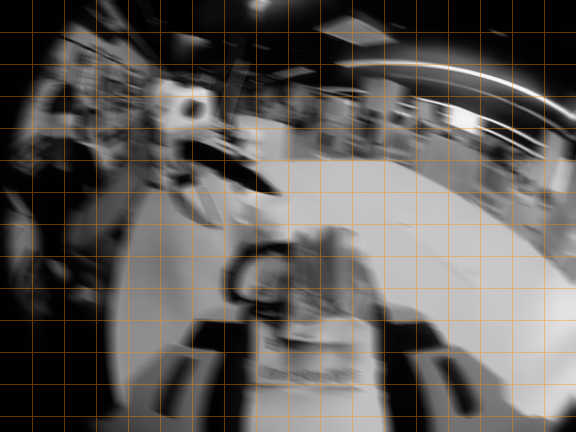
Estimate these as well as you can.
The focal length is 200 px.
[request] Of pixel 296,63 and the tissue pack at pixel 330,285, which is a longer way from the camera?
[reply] pixel 296,63
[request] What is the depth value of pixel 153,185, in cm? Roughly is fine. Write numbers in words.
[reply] fifty-two centimetres
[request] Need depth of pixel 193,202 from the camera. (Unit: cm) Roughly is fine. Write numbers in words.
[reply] fifteen centimetres
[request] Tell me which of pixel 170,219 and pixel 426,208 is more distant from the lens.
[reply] pixel 426,208
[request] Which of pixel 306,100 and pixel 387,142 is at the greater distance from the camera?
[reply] pixel 306,100
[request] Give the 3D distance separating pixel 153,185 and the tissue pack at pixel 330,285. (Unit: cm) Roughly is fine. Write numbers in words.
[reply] sixty centimetres
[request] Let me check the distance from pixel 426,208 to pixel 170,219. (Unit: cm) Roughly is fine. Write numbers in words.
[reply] seventy-one centimetres
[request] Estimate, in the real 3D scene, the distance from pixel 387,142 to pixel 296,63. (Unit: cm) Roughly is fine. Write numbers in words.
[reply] three hundred eighty-two centimetres
